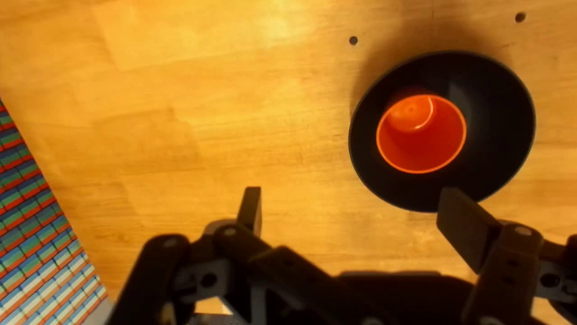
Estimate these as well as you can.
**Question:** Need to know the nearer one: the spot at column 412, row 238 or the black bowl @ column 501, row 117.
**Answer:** The black bowl @ column 501, row 117 is closer to the camera.

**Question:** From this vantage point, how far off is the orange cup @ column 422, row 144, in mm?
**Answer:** Its depth is about 381 millimeters.

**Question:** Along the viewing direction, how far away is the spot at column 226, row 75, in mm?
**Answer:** 420 millimeters.

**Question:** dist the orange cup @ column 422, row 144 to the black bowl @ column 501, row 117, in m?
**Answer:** My estimate is 0.081 meters.

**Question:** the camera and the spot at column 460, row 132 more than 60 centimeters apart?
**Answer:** No

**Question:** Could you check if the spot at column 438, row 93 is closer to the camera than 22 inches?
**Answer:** Yes

